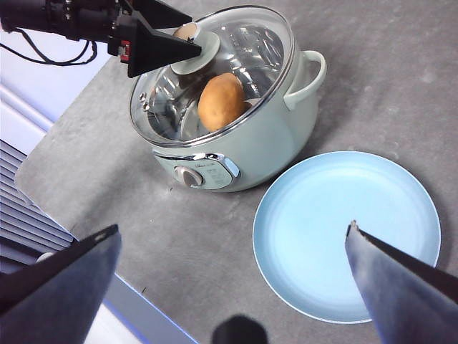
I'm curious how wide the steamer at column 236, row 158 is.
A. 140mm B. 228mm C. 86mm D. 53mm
B
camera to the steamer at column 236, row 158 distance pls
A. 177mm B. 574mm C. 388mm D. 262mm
C
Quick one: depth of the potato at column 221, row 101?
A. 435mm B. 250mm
A
